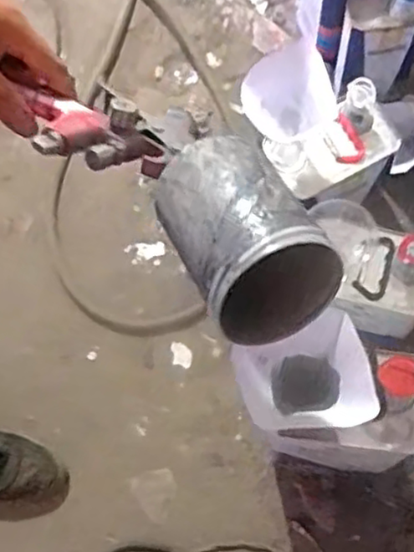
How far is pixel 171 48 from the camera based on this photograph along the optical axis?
125.1cm

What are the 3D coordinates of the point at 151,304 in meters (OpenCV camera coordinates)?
(-0.085, 0.051, 1.043)

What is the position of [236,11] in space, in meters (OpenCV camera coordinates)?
(0.059, -0.455, 1.269)

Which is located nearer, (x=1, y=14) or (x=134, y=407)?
(x=1, y=14)

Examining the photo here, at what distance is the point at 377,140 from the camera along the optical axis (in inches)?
38.02

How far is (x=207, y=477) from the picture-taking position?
37.31 inches

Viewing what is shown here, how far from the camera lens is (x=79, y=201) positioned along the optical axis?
1155mm

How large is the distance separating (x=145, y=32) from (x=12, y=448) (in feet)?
2.505

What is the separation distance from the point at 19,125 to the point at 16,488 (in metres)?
0.614

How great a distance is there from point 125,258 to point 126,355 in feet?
0.555

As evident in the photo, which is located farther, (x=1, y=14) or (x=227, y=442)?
(x=227, y=442)

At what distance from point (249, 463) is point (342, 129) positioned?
509mm

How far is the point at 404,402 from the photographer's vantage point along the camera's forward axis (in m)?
0.631

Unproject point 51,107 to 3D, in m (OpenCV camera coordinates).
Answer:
(-0.109, -0.114, 0.511)

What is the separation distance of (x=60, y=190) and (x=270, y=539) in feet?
2.216

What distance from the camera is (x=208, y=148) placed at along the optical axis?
0.455 m

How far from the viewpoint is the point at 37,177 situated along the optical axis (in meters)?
1.180

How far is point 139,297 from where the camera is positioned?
3.446 feet

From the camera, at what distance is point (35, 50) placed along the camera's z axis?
50.0 cm

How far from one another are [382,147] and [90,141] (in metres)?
0.589
